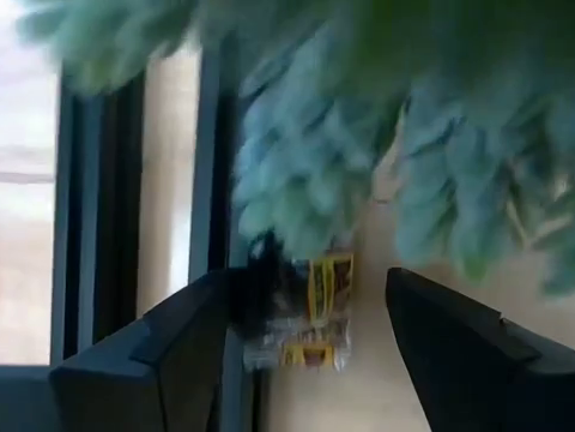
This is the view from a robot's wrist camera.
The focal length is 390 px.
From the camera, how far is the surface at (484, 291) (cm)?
10.2 centimeters
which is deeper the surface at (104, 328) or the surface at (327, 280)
the surface at (104, 328)
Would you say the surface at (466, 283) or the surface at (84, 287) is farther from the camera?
the surface at (84, 287)
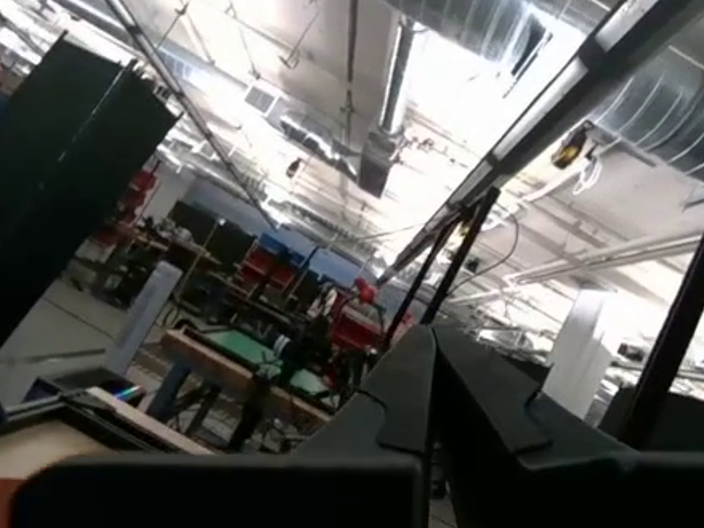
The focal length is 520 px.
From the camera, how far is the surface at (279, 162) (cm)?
574.2 centimeters
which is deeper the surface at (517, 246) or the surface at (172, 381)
the surface at (517, 246)
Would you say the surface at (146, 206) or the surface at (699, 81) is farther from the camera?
the surface at (146, 206)
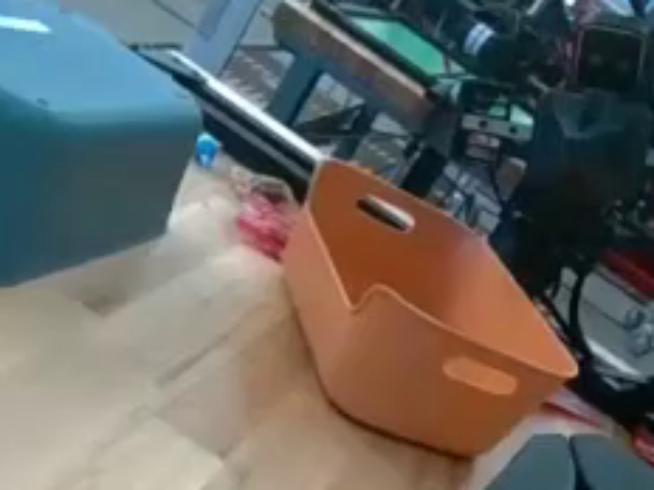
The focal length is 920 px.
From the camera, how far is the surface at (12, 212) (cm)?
43.3 centimeters
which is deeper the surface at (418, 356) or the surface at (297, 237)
the surface at (297, 237)
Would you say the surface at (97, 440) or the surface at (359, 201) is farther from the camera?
the surface at (359, 201)
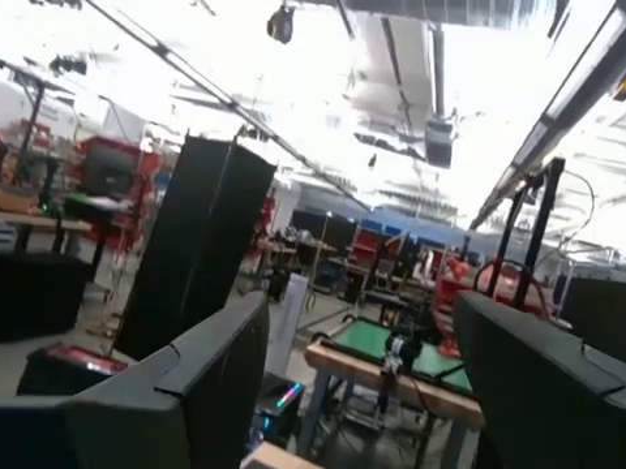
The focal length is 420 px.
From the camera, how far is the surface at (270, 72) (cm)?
507.1 centimeters
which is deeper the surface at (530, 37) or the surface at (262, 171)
the surface at (262, 171)
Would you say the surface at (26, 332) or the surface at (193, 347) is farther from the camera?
the surface at (26, 332)
